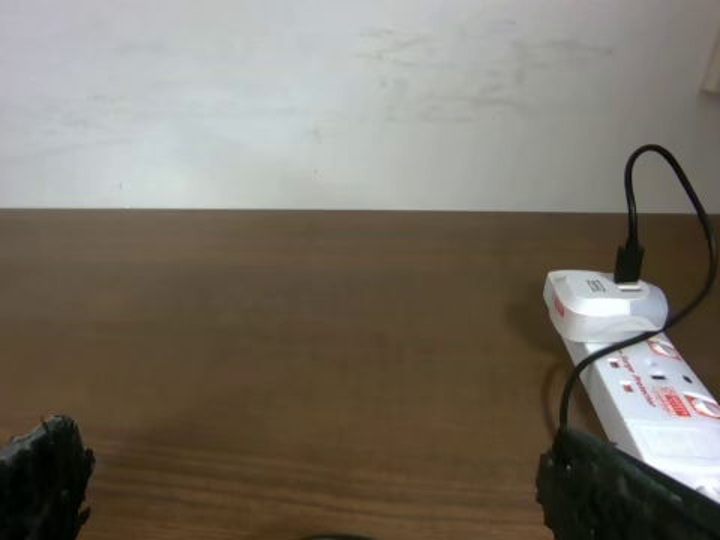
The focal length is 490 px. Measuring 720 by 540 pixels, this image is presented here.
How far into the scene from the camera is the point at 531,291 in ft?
1.512

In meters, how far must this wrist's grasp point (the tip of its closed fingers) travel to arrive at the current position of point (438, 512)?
0.203

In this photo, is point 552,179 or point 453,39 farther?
point 552,179

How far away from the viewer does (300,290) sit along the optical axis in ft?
1.515

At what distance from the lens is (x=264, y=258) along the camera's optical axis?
0.516m

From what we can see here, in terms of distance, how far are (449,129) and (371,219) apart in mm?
139

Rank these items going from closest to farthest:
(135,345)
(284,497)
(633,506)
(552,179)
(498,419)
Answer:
1. (633,506)
2. (284,497)
3. (498,419)
4. (135,345)
5. (552,179)

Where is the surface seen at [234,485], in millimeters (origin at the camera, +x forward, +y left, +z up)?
(277, 73, -125)

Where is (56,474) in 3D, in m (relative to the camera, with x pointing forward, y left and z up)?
(0.080, 0.053, -0.036)

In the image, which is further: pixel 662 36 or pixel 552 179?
pixel 552 179

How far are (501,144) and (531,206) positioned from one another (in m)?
0.090

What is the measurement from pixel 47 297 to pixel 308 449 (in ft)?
1.056

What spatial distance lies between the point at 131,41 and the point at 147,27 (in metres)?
0.026

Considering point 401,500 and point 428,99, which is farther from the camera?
point 428,99

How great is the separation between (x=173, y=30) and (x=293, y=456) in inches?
18.95

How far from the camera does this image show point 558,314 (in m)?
0.363

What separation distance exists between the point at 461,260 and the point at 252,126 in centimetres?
29.3

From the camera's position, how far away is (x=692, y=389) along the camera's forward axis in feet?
1.036

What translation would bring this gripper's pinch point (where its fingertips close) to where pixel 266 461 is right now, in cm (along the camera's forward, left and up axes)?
(19.8, 4.9, -8.2)

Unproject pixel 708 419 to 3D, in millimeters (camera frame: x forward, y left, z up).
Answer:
(294, -198, -85)

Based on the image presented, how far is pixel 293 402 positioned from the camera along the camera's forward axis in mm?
335

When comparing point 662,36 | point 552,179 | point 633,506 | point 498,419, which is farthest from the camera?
point 552,179

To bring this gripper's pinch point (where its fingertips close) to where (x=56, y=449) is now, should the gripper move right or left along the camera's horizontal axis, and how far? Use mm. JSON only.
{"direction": "left", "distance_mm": 45}

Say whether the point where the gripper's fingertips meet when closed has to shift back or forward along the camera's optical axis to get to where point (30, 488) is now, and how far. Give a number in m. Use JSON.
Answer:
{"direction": "back", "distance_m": 0.021}

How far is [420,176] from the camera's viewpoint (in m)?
0.604

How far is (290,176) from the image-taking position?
610mm

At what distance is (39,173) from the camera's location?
61.8cm
